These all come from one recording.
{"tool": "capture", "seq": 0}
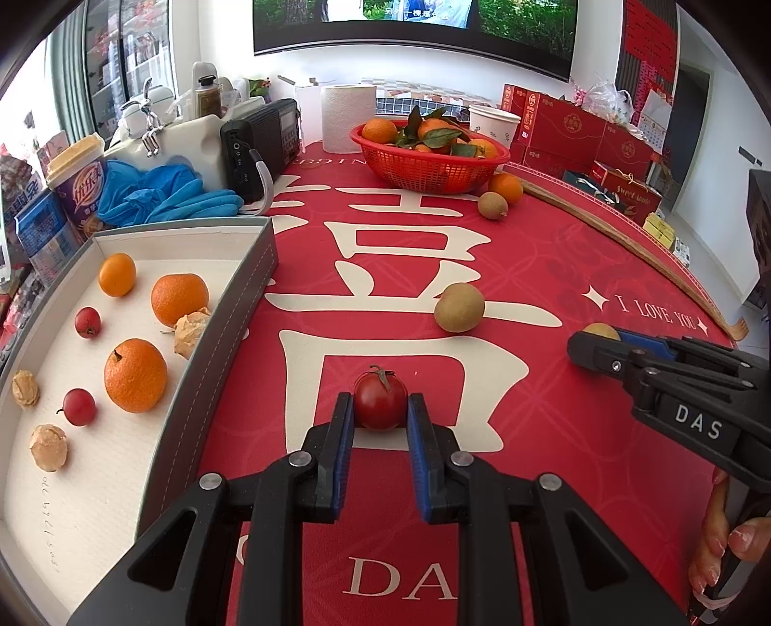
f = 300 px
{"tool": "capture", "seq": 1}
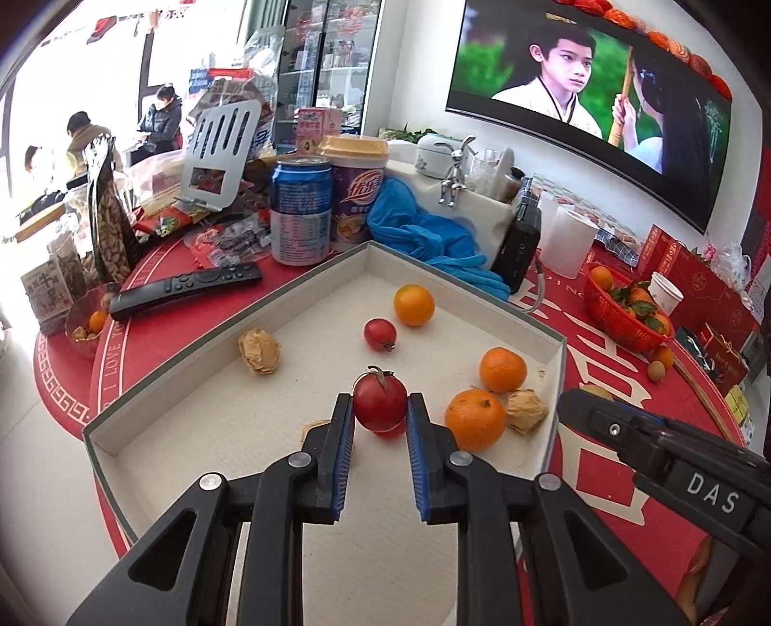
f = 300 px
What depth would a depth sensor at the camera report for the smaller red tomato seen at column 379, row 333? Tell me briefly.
That's 20.9 centimetres.
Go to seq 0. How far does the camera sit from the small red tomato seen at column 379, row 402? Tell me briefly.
The depth is 11.3 centimetres.
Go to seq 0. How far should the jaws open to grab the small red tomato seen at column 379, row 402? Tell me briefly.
It measures about 2.2 centimetres.
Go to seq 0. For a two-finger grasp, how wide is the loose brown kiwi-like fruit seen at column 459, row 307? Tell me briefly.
That'd be about 2.8 centimetres.
